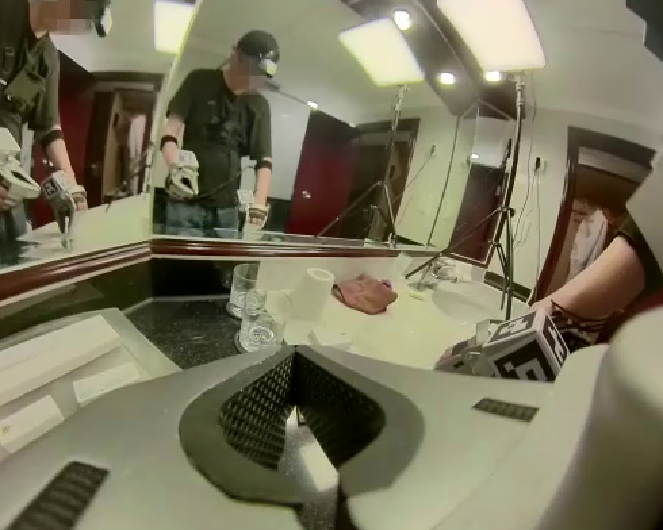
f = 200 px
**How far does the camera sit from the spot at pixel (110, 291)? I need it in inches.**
8.5 in

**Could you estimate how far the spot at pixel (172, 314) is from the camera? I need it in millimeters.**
311 mm

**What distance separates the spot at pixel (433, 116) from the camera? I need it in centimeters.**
142.5 cm

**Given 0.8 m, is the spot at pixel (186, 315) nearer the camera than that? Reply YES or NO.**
YES

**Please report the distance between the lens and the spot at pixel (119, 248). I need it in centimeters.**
22.0 cm

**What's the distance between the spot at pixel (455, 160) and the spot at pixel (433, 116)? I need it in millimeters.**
434 mm

